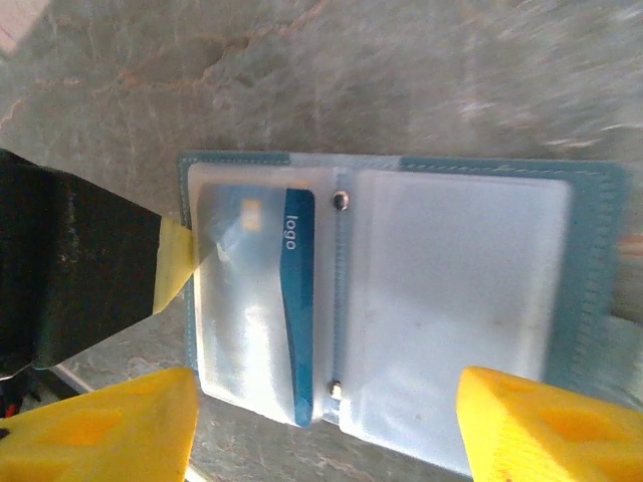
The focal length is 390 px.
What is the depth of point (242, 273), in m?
0.145
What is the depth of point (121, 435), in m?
0.063
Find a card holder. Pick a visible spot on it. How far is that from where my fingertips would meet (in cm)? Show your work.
Where the fingertips would meet: pixel (327, 385), depth ≈ 9.3 cm
Card holder: pixel (588, 252), depth ≈ 10.7 cm
Ahead = object depth − fingertip depth = 10.7 − 9.3 = 1.4 cm
Right of the fingertips ≈ 7.2 cm
Down from the fingertips ≈ -3.1 cm
Total distance = √(ahead² + right² + down²) = √(1.4² + 7.2² + (-3.1)²) = 8.0 cm
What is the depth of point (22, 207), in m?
0.098
